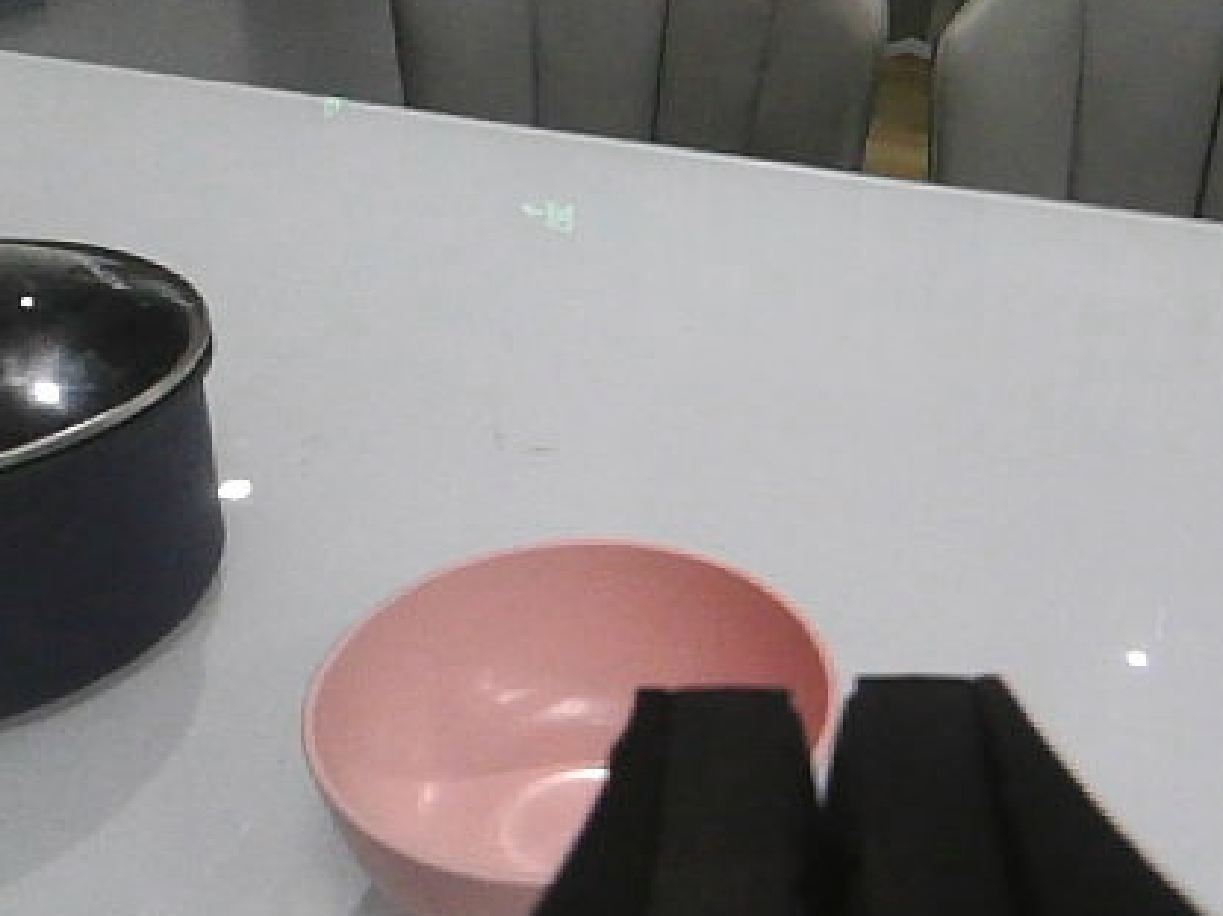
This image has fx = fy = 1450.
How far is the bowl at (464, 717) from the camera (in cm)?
39.7
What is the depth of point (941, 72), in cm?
124.1
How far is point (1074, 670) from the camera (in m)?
0.487
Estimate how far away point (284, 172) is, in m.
0.872
